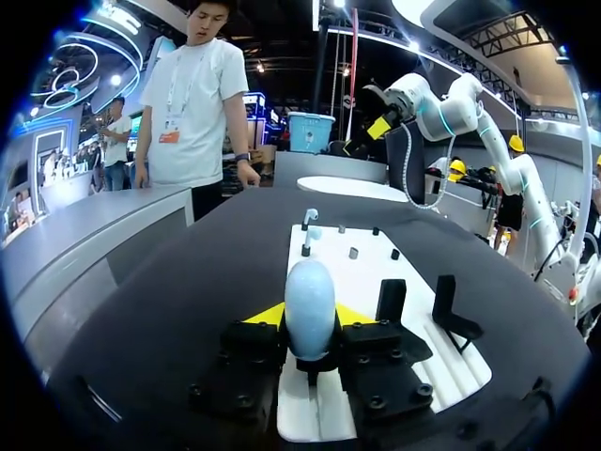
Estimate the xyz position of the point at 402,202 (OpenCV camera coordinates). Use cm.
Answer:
(35.1, -10.4, 68.6)

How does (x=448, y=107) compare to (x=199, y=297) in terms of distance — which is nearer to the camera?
(x=199, y=297)

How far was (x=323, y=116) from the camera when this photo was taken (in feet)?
4.49

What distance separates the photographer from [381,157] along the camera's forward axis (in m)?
1.58

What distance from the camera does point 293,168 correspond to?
141.8 cm

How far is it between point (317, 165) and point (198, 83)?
1067 mm

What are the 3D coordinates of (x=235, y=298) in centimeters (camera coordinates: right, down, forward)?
(-6.4, 5.9, 15.5)

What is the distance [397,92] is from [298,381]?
53.5 cm

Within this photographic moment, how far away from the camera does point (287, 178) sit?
143.3 centimetres

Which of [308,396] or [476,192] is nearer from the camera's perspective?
[308,396]

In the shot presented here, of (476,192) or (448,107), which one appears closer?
(448,107)

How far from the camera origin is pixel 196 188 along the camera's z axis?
23.11 inches

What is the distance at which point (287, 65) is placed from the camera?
4094 millimetres

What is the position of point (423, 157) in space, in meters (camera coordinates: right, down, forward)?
(0.594, -0.377, 0.854)

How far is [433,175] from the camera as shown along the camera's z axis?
250.5 centimetres

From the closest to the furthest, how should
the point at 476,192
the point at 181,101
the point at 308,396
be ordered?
the point at 308,396, the point at 181,101, the point at 476,192

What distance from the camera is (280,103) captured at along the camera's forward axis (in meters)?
4.93

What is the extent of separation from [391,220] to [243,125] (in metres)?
0.57

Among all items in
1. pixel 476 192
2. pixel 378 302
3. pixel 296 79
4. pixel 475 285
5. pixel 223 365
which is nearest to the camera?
pixel 223 365

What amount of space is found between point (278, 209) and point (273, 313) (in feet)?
1.14

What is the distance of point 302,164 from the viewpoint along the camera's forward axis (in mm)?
1413

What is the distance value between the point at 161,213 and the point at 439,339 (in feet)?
1.98

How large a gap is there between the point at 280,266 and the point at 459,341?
197 mm
